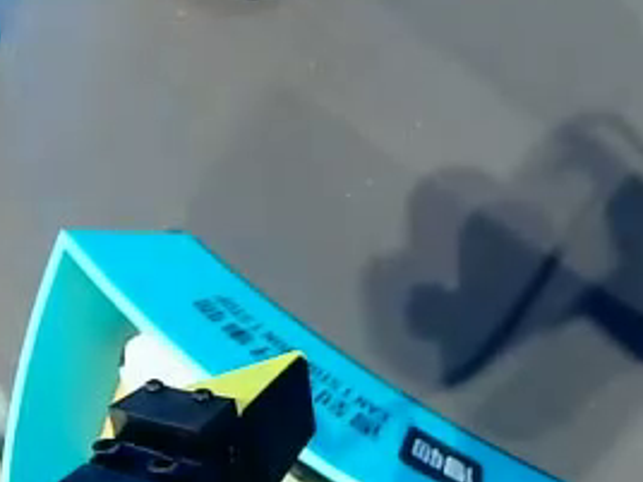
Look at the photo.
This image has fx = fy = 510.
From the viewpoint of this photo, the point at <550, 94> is 32.6 cm away.
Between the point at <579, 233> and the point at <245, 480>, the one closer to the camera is the point at <245, 480>.
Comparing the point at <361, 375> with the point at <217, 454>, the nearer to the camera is the point at <217, 454>.
